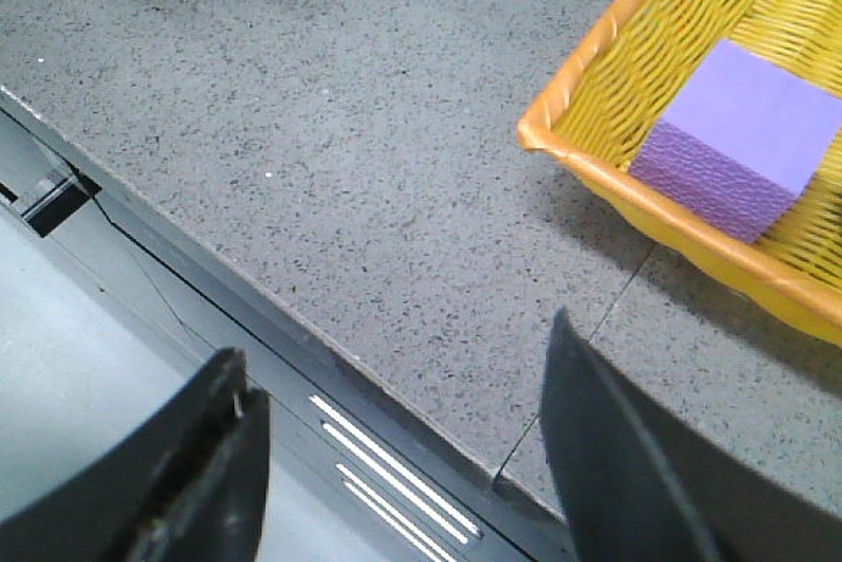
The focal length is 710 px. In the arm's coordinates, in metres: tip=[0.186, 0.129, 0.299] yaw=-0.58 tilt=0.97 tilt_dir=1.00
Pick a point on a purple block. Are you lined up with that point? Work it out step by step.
Purple block: at (745, 138)
Spot straight below the gripper: below the image
Gap right in the image ≈ 0.136 m
Gap up in the image ≈ 0.142 m
Image right, in the arm's axes = (cos(yaw), sin(yaw)) = (cos(-0.58), sin(-0.58)) = (0.836, -0.548)
Image up, in the arm's axes = (-sin(yaw), cos(yaw)) = (0.548, 0.836)
Move = gap right × image right + gap up × image up = 0.136 × (0.836, -0.548) + 0.142 × (0.548, 0.836) = (0.192, 0.044) m
New position = tip + move = (0.186, 0.129) + (0.192, 0.044) = (0.378, 0.173) m
Distance to move = √(0.192² + 0.044²) = 0.197 m
Lined up (within 0.02 m)? 0.197 ≥ 0.02, so no
